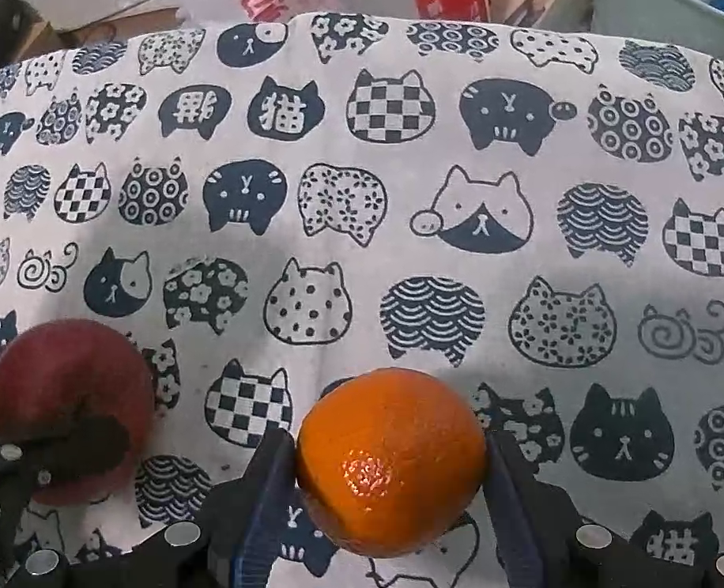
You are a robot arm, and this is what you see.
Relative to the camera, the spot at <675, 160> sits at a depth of 0.175 m.
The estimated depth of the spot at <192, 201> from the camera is 0.214 m.
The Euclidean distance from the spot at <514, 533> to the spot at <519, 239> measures 0.131 m.
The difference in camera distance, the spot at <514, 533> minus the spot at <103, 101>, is -0.143 m.
